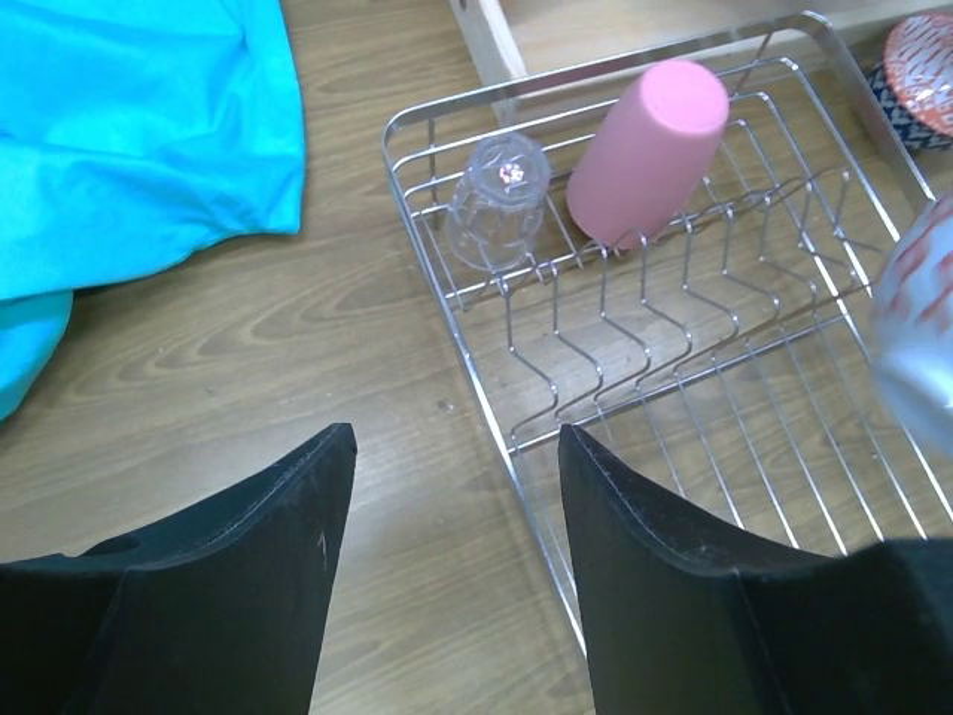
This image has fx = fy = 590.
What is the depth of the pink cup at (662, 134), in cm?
34.4
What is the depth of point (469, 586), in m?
0.369
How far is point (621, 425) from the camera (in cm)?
40.8
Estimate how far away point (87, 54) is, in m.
0.350
